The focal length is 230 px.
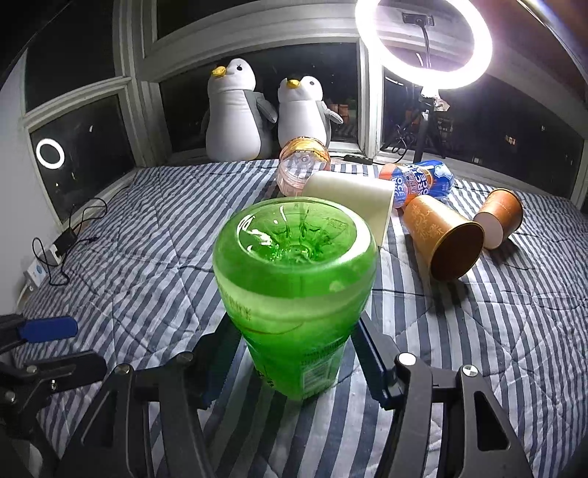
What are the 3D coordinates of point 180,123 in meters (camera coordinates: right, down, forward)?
(-0.399, -0.455, 0.617)

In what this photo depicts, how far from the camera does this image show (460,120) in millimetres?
405

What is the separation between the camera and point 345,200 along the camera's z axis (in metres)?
0.225

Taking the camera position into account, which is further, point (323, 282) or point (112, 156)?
point (112, 156)

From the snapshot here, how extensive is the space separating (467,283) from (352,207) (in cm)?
15.6

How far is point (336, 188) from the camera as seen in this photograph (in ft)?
0.749

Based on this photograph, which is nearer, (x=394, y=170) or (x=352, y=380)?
(x=352, y=380)

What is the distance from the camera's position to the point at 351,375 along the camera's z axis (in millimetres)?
146

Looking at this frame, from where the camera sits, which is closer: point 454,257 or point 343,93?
point 454,257

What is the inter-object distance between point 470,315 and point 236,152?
543 millimetres

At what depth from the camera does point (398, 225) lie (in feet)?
0.910

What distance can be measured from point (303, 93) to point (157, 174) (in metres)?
0.439

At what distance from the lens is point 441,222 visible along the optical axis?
7.17 inches

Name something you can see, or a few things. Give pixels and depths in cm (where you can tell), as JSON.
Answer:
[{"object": "clear pink bottle", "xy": [300, 169]}, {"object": "cream cup", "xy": [349, 195], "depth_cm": 22.1}, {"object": "green cup", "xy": [294, 287], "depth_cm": 6.7}, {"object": "lit ring light", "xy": [423, 40]}]

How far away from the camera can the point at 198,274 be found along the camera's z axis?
0.778 feet

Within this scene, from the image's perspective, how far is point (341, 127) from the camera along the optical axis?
53.6 cm

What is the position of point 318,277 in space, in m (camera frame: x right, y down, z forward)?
(0.007, 0.007, 0.067)

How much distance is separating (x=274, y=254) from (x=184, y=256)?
224 mm
